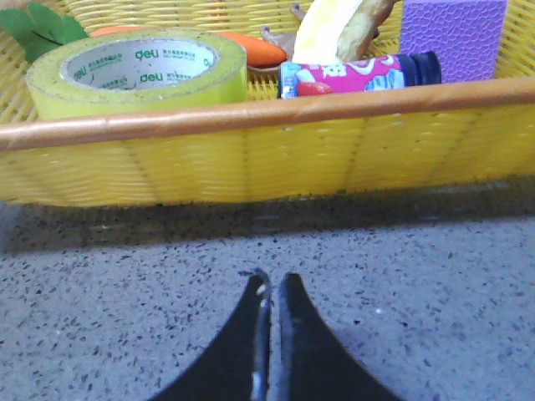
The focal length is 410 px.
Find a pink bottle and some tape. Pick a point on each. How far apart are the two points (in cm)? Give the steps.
Pink bottle: at (359, 74), depth ~ 20.7 cm
Tape: at (138, 74), depth ~ 26.2 cm
Offset in the image plane ~ 13.0 cm
Depth offset = 26.2 - 20.7 = 5.5 cm
Straight-line distance = sqrt(offset in the image plane**2 + depth offset**2) = sqrt(13.0**2 + 5.5**2) = 14.1 cm
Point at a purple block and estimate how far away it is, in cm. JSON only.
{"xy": [451, 38], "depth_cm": 26.3}
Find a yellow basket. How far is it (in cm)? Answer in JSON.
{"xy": [250, 158], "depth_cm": 16.3}
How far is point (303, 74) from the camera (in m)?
0.209
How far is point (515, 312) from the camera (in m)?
0.158
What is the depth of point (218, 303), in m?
0.164
